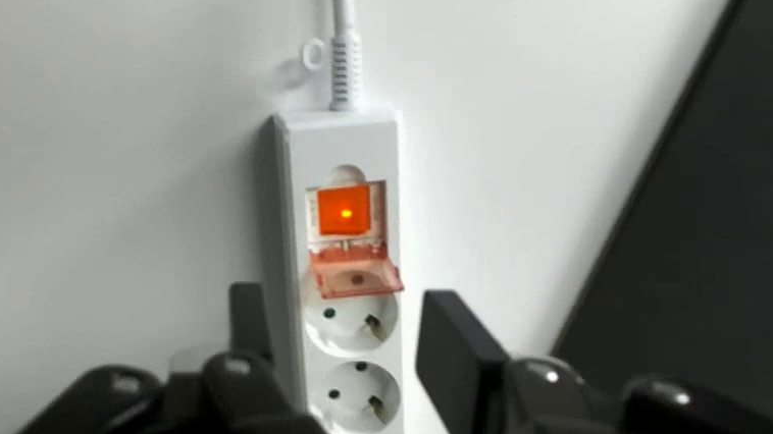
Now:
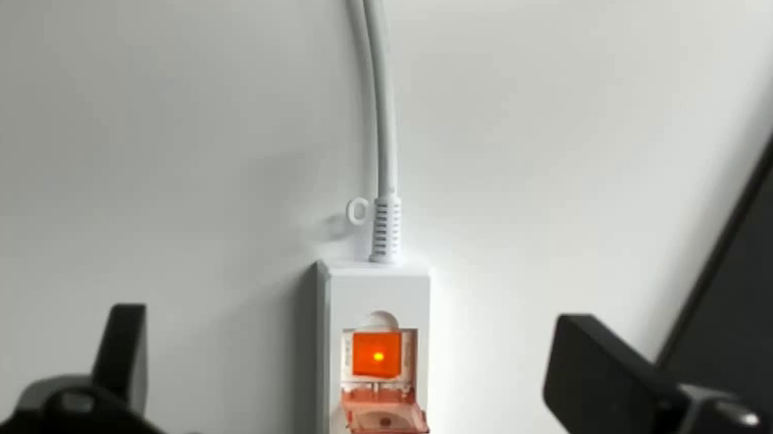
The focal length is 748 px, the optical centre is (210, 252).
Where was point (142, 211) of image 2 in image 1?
[72, 77]
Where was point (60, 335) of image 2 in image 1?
[2, 223]
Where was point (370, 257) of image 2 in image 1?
[330, 105]
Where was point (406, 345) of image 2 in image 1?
[374, 199]
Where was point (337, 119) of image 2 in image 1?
out of view
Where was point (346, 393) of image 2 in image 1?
[314, 255]
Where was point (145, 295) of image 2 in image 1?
[88, 171]
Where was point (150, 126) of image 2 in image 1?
out of view
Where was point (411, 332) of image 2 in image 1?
[379, 184]
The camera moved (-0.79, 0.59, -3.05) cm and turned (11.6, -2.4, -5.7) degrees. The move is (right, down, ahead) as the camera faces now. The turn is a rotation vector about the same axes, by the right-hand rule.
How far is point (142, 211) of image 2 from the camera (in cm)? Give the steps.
Match in image 1: (72, 77)
Lens distortion: small
Without the rotation = (72, 77) rotated by (-11.6, 2.4, 5.7) degrees = (118, 221)
Parallax in x = 118 - 142 = -24 px
Pixels from centre = 118 - 210 = -92 px
Depth = (focal length * move right - pixels from centre * move ahead) / parallax = (748 * (-0.79) - (-92) * (-3.05)) / (-24) = (-590.92 - 280.6) / (-24) = -871.52 / (-24) = 36.3 cm
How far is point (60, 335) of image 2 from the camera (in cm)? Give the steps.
Match in image 1: (2, 223)
Lens distortion: small
Without the rotation = (2, 223) rotated by (-11.6, 2.4, 5.7) degrees = (30, 356)
Parallax in x = 30 - 60 = -30 px
Pixels from centre = 30 - 210 = -180 px
Depth = (focal length * move right - pixels from centre * move ahead) / parallax = (748 * (-0.79) - (-180) * (-3.05)) / (-30) = (-590.92 - 549) / (-30) = -1139.92 / (-30) = 38.0 cm
